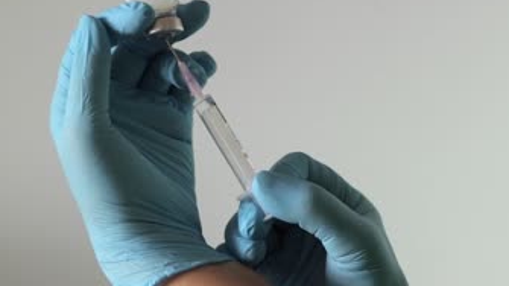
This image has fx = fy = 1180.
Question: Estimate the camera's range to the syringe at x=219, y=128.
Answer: roughly 46.3cm

